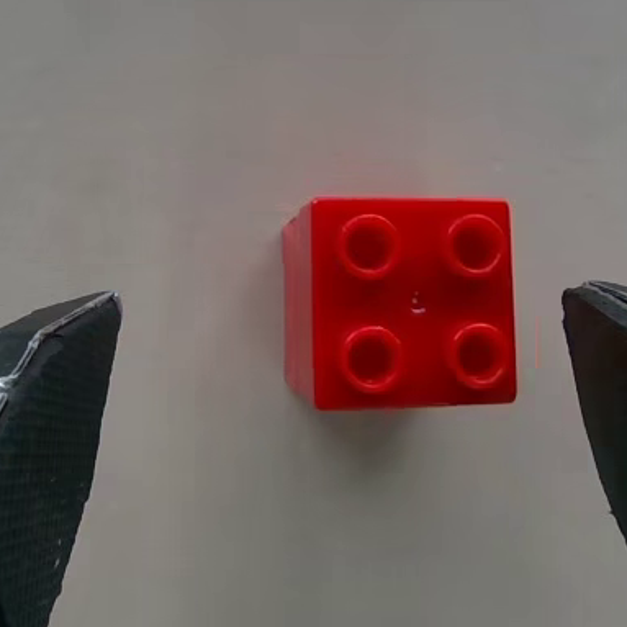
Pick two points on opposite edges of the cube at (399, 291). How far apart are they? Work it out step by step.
Actual span ≈ 3.3 cm
Endpoints: (398, 199), (401, 409)
Span in the image = √((401 - 398)² + (409 - 199)²) = 210 px
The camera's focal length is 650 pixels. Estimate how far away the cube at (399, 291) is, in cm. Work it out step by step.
Distance from the camera = focal length × actual span / span in the image = 650 × 3.3 / 210 = 10.2 cm
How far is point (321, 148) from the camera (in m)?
0.13
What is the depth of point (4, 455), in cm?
6.4
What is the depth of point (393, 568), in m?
0.13
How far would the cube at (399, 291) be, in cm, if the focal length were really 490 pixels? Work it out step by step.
Distance from the camera = focal length × actual span / span in the image = 490 × 3.3 / 210 = 7.7 cm
